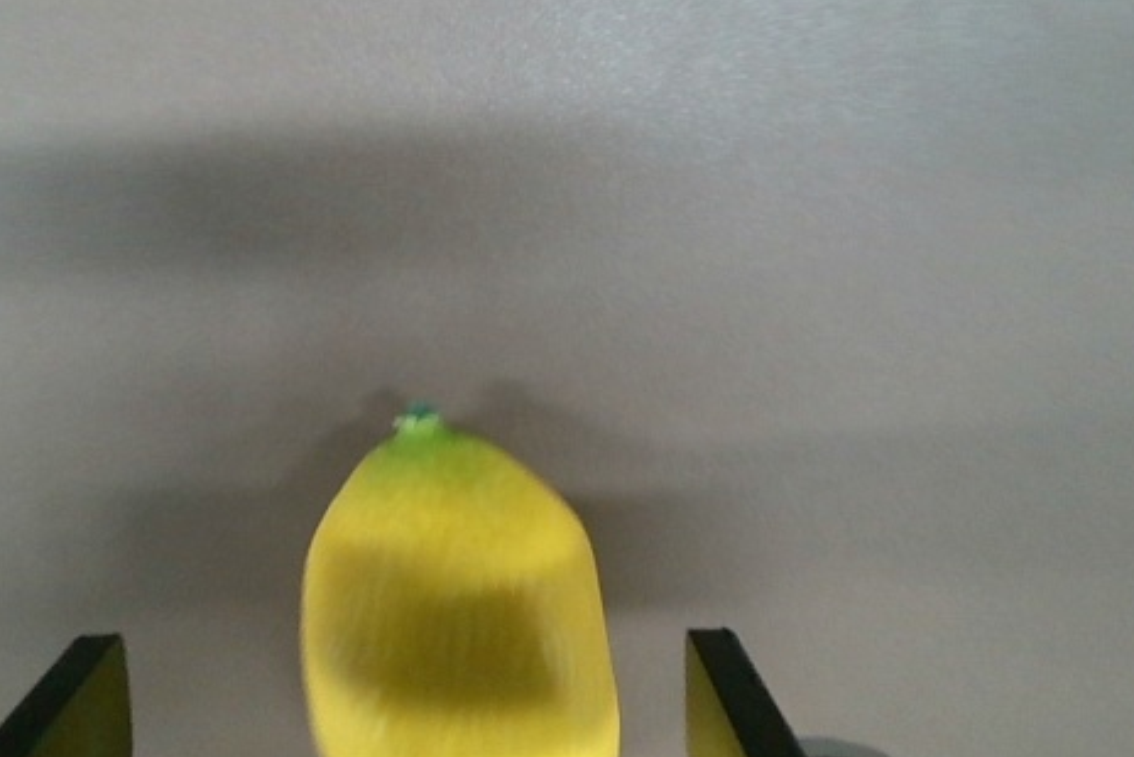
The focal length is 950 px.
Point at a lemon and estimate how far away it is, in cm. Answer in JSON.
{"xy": [456, 660], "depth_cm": 16.4}
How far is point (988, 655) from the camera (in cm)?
22.1
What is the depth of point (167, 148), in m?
0.205
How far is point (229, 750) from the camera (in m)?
0.235
